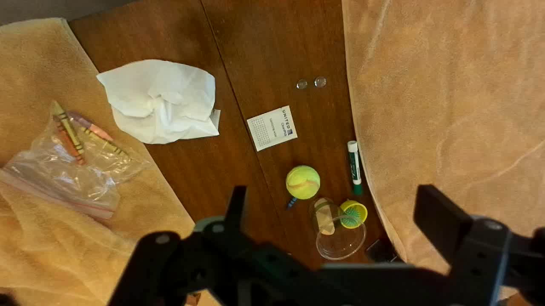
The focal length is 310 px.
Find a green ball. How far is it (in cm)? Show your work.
Position in the image: (302, 182)
Edges: (285, 182), (320, 182)
Apparent span = 320 - 285 = 35 px
Physical span ≈ 6.3 cm
Depth = focal length * physical span / apparent span = 310 * 6.3 / 35 = 55.8 cm
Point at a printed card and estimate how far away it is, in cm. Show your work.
Position in the image: (272, 128)
Edges: (251, 135), (293, 121)
Apparent span = sqrt((293 - 251)^2 + (135 - 121)^2) = 44 px
Physical span ≈ 8.1 cm
Depth = focal length * physical span / apparent span = 310 * 8.1 / 44 = 57.1 cm
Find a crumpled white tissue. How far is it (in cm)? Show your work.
Position in the image: (159, 100)
Edges: (112, 108), (215, 92)
Apparent span = sqrt((215 - 112)^2 + (108 - 92)^2) = 104 px
Physical span ≈ 15.9 cm
Depth = focal length * physical span / apparent span = 310 * 15.9 / 104 = 47.4 cm
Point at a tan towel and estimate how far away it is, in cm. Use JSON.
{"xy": [26, 93], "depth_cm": 45.8}
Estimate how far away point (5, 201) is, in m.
0.486
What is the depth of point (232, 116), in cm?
54.4
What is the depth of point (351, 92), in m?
0.571
